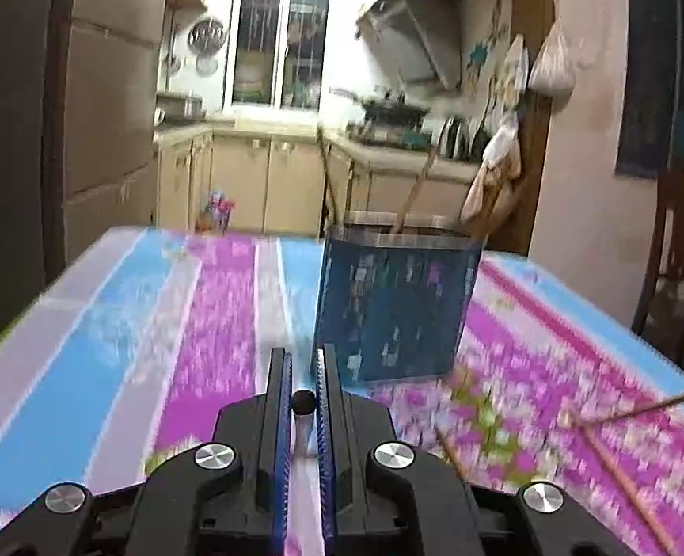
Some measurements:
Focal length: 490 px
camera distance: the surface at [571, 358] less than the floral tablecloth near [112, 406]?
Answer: no
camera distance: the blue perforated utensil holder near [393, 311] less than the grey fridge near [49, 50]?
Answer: yes
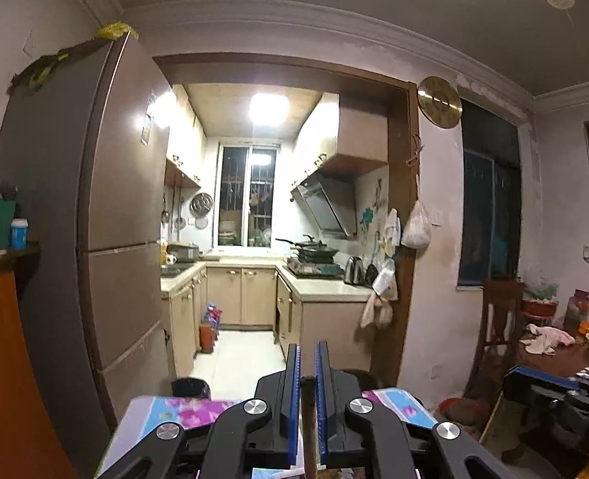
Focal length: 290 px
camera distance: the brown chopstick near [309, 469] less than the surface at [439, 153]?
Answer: yes
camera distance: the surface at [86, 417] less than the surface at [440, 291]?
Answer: yes
